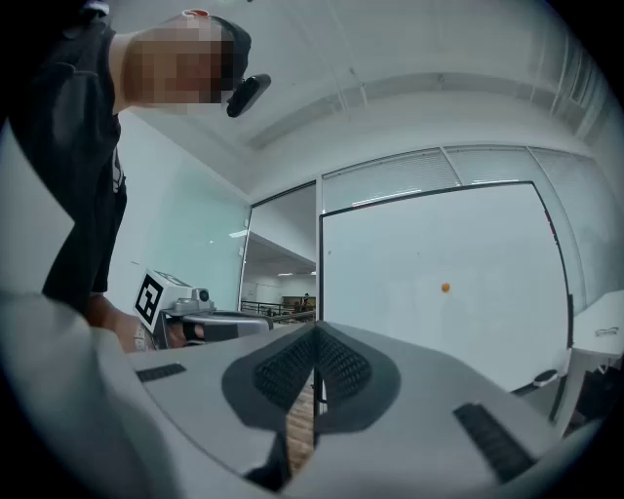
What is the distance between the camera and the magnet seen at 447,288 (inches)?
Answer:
About 16.5 inches
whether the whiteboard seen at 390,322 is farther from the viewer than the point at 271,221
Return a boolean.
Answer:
False
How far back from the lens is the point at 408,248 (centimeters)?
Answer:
About 53.1 centimeters
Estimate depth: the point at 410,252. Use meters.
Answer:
About 0.520 meters
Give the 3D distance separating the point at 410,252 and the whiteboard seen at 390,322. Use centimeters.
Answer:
About 28.0 centimeters
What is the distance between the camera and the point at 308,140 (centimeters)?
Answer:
About 163.0 centimeters
